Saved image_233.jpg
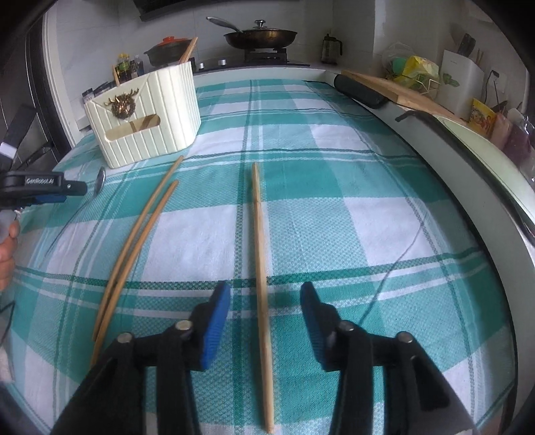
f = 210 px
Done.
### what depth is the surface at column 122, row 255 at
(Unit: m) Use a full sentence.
The surface at column 122, row 255 has a depth from the camera of 0.149 m.

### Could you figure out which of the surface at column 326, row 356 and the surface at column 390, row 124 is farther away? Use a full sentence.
Of the surface at column 326, row 356 and the surface at column 390, row 124, the more remote from the camera is the surface at column 390, row 124.

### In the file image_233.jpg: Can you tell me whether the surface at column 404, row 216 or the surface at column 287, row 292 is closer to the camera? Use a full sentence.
Of the surface at column 404, row 216 and the surface at column 287, row 292, the shallower in depth is the surface at column 287, row 292.

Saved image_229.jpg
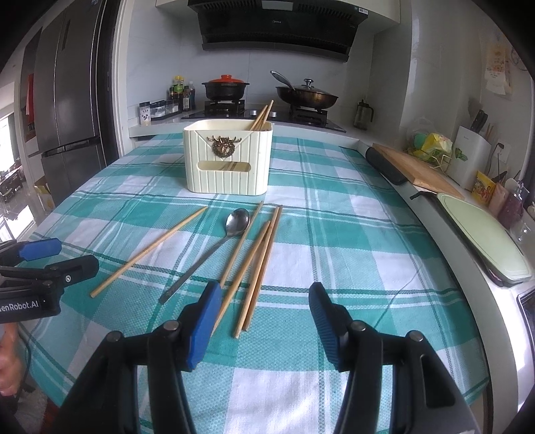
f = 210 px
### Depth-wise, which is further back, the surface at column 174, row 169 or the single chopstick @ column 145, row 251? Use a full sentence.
Given the surface at column 174, row 169 and the single chopstick @ column 145, row 251, the farther one from the lens is the surface at column 174, row 169.

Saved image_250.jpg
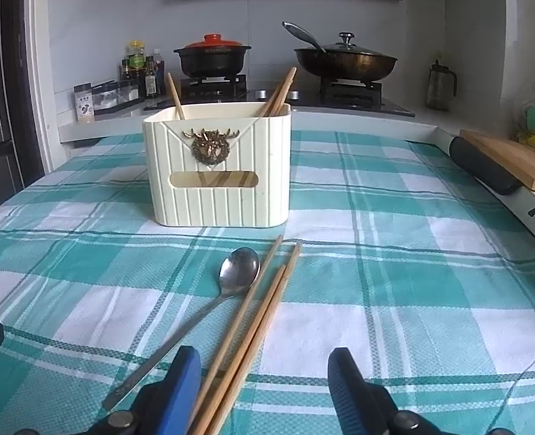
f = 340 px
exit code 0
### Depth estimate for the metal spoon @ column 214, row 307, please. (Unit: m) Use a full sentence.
Along the camera's viewing axis, the metal spoon @ column 214, row 307 is 0.264 m out.

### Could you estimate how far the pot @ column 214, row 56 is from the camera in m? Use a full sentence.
The distance from the camera to the pot @ column 214, row 56 is 0.959 m.

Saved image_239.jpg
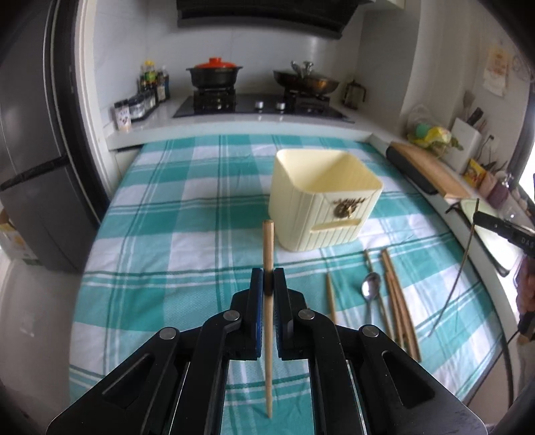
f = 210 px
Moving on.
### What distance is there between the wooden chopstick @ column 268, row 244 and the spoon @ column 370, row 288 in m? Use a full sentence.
The distance separating the wooden chopstick @ column 268, row 244 and the spoon @ column 370, row 288 is roughly 0.242 m.

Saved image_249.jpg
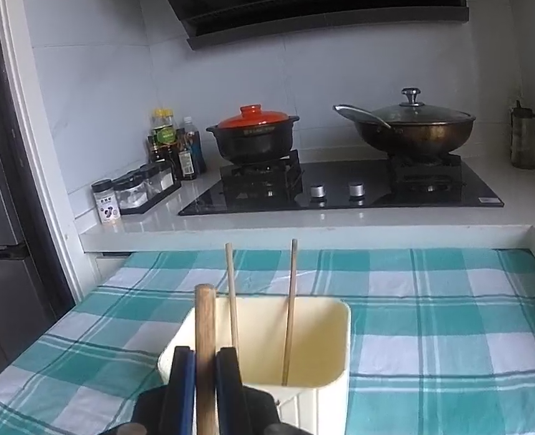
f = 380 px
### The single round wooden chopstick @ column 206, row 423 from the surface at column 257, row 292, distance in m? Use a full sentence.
The distance of the single round wooden chopstick @ column 206, row 423 from the surface at column 257, row 292 is about 0.533 m.

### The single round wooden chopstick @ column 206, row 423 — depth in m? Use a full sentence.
As far as I can tell, the single round wooden chopstick @ column 206, row 423 is 0.108 m from the camera.

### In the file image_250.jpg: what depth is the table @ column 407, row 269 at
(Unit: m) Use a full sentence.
Relative to the camera, the table @ column 407, row 269 sits at a depth of 0.311 m.

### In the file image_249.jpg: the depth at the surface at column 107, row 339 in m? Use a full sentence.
Looking through the camera, the surface at column 107, row 339 is about 0.552 m away.

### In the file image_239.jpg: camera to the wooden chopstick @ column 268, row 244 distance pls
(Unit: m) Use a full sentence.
Measured from the camera, the wooden chopstick @ column 268, row 244 is 0.134 m away.

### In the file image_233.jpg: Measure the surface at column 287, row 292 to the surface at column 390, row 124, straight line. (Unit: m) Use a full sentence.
From the surface at column 287, row 292 to the surface at column 390, row 124 it is 0.349 m.

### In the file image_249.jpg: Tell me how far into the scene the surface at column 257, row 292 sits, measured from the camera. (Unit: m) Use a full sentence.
The camera sees the surface at column 257, row 292 at a depth of 0.638 m.

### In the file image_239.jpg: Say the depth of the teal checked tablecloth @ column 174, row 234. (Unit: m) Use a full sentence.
Measured from the camera, the teal checked tablecloth @ column 174, row 234 is 0.343 m away.

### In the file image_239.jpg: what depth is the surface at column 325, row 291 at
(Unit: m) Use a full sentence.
The distance from the camera to the surface at column 325, row 291 is 0.293 m.

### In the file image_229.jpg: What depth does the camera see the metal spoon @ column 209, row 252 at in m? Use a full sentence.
From the lens, the metal spoon @ column 209, row 252 is about 0.263 m away.

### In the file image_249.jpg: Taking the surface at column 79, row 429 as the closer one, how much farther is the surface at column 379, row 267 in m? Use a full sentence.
The distance from the camera to the surface at column 379, row 267 exceeds that to the surface at column 79, row 429 by 0.282 m.

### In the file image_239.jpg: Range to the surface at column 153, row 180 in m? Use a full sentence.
The distance from the camera to the surface at column 153, row 180 is 0.453 m.

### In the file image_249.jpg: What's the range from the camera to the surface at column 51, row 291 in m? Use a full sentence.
As far as I can tell, the surface at column 51, row 291 is 0.913 m from the camera.

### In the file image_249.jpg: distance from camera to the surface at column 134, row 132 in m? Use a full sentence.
The range from the camera to the surface at column 134, row 132 is 1.161 m.

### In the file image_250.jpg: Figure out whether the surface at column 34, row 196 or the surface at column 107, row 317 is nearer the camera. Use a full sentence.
Between the surface at column 107, row 317 and the surface at column 34, row 196, the one that comes first in depth is the surface at column 107, row 317.

